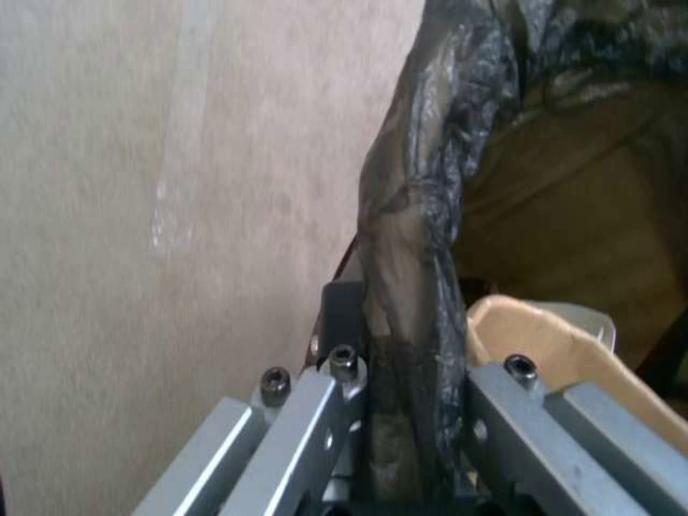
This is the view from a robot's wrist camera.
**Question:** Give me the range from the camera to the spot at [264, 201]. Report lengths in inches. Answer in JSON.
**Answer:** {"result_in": 18.9}

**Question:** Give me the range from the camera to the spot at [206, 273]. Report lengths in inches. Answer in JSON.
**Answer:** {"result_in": 16.8}

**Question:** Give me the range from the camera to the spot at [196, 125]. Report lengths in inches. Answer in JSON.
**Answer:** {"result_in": 19.1}

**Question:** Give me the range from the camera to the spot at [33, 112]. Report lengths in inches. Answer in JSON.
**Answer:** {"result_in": 16.0}

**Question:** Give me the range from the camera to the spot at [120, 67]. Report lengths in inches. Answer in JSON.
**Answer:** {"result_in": 18.2}

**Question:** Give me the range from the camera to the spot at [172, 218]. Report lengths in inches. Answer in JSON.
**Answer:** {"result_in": 17.0}

